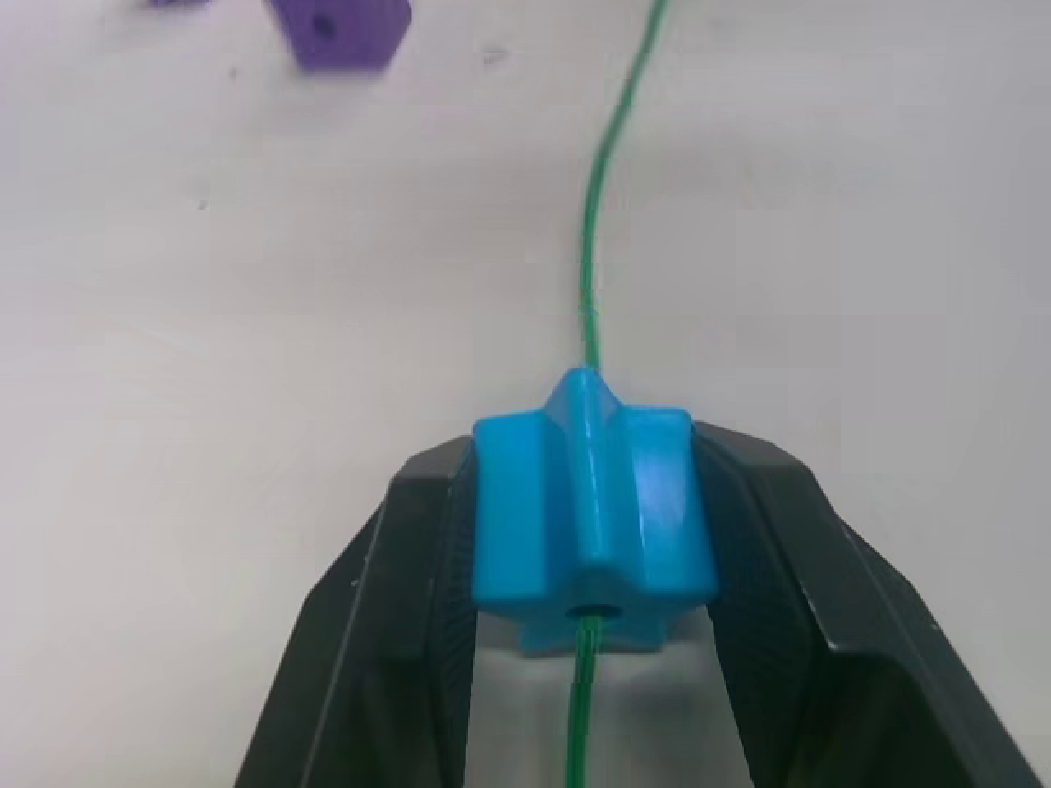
In this image, is the blue block narrower than 50 mm?
A) No
B) Yes
Answer: B)
Of the two, the blue block and the purple cube near (334,33), which one is farther back?
A) the blue block
B) the purple cube
Answer: B)
Estimate, in the real 3D scene, the distance from the blue block near (588,524) to the purple cube near (334,33).
A) 324 mm
B) 173 mm
Answer: B)
